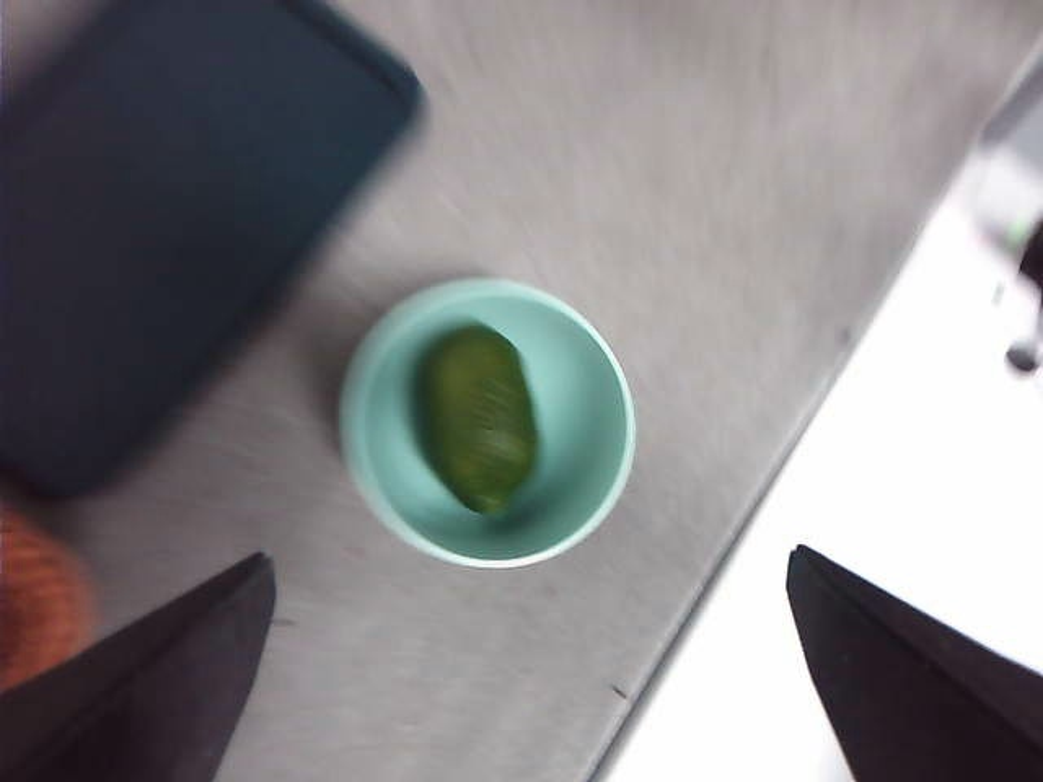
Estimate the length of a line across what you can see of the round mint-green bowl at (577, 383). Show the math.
Real size ≈ 12.5 cm
Opposite edges: (488, 279), (488, 566)
Apparent size = 566 - 279 = 287 px
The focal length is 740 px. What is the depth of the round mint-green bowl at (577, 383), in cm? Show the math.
Distance from the camera = focal length × real size / apparent size = 740 × 12.5 / 287 = 32.2 cm
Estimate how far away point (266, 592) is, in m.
0.119
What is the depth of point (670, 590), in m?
0.366
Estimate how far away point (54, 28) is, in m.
0.371
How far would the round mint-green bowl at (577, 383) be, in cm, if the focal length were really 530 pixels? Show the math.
Distance from the camera = focal length × real size / apparent size = 530 × 12.5 / 287 = 23.1 cm
